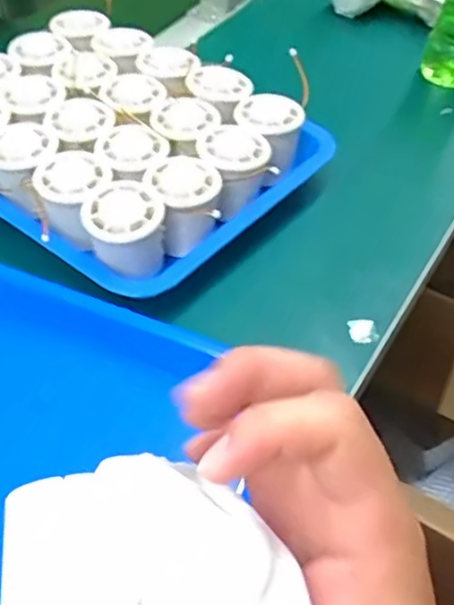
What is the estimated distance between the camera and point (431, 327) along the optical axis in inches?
36.41

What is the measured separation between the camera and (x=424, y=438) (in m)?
1.008

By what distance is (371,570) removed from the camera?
17.6cm

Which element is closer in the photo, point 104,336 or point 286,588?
point 286,588

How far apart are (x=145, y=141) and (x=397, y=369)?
1.982ft

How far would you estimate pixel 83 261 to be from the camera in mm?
448

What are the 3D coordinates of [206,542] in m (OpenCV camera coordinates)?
(-0.005, 0.065, 0.166)

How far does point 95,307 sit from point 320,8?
0.529 metres

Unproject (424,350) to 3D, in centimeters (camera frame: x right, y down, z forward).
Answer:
(28.6, 7.2, 94.2)

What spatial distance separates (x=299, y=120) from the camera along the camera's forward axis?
54.3 cm

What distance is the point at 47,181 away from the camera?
1.545ft

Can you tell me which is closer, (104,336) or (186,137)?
(104,336)

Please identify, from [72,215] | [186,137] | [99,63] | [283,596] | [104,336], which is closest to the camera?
[283,596]

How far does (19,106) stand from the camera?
0.534 metres

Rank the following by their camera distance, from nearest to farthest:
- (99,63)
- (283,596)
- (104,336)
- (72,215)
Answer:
(283,596), (104,336), (72,215), (99,63)

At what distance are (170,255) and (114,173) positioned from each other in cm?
7.5

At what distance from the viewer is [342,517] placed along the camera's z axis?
0.582 ft

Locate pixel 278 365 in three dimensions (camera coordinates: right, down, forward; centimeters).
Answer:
(1.7, 2.1, 20.7)

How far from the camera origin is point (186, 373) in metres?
0.417

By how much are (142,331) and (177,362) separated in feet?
0.104

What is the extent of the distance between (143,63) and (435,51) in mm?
313

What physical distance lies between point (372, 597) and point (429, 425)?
0.877 meters
